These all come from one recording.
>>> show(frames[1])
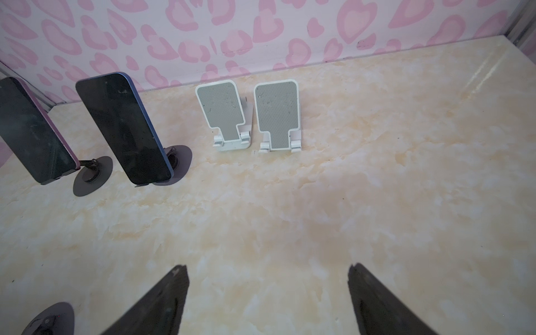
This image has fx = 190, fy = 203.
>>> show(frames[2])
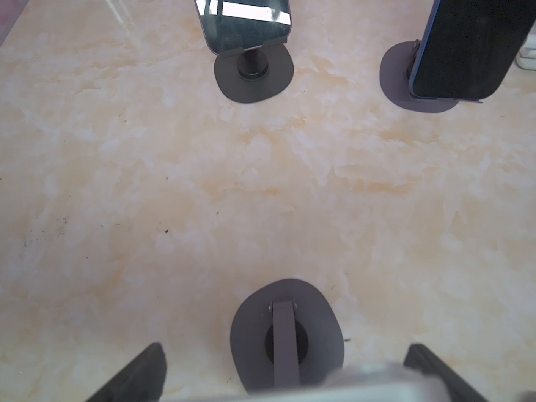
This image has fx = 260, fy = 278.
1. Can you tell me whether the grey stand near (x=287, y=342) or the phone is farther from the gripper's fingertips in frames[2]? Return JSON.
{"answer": "phone"}
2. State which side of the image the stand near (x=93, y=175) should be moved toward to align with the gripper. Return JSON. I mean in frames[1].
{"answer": "right"}
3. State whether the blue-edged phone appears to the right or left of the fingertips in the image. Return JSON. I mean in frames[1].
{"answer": "left"}
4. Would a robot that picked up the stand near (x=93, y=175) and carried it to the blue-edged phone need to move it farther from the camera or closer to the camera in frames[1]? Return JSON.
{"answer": "closer"}
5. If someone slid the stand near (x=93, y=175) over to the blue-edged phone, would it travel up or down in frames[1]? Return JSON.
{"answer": "up"}
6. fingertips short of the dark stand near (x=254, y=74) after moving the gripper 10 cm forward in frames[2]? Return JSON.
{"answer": true}
